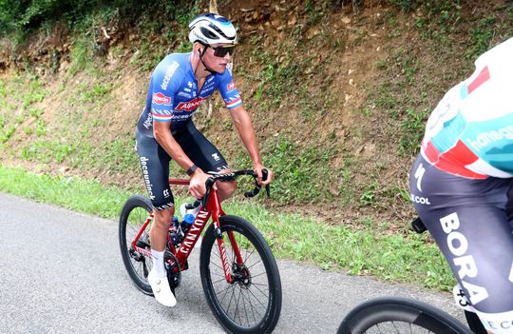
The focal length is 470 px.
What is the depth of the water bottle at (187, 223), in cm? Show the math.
Opposite edges: (191, 213), (182, 231)
Physical span ≈ 16.2 cm
Span in pixels = √((191 - 182)² + (231 - 213)²) = 20 px
Depth = focal length × physical span / span in pixels = 470 × 16.2 / 20 = 380.7 cm
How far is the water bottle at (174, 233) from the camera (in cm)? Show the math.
Opposite edges: (173, 217), (175, 245)
Physical span ≈ 23.4 cm
Span in pixels = √((175 - 173)² + (245 - 217)²) = 28 px
Depth = focal length × physical span / span in pixels = 470 × 23.4 / 28 = 392.8 cm
